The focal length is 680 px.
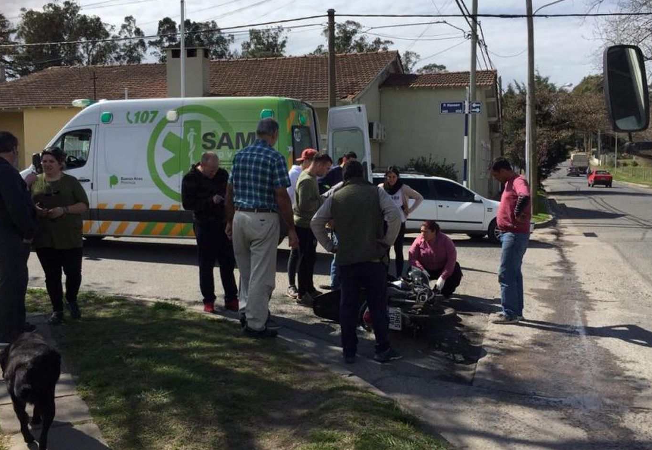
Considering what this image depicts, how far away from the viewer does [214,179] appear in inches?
297

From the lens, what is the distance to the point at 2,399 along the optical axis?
4.66 m

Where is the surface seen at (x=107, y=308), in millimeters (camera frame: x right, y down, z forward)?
(-2339, 896, 7313)

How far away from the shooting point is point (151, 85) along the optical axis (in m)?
29.7

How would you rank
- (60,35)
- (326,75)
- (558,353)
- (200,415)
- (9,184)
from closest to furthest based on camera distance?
(200,415) → (9,184) → (558,353) → (60,35) → (326,75)

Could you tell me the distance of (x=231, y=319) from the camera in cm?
703

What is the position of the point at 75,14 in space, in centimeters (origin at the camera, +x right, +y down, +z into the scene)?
(-514, -432, 1393)

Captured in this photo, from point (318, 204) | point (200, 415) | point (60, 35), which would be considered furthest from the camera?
point (60, 35)

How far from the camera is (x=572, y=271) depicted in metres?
11.9

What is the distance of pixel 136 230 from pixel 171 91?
16.1 meters

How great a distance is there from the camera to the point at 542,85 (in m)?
49.6

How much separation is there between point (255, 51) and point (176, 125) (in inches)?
1983

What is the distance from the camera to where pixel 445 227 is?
15.7m

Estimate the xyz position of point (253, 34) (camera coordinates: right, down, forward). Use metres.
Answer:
(-6.22, -16.37, 58.71)

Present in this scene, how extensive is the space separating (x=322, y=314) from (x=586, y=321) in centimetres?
318

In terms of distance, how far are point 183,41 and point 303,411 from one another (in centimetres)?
2209

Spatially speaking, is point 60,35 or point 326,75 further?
point 326,75

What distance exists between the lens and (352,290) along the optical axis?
19.0ft

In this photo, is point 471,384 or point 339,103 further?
point 339,103

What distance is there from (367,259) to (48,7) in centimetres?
331

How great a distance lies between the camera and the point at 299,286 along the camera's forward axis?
8257mm

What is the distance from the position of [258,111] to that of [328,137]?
252 centimetres

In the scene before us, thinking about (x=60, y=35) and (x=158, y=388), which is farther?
(x=60, y=35)
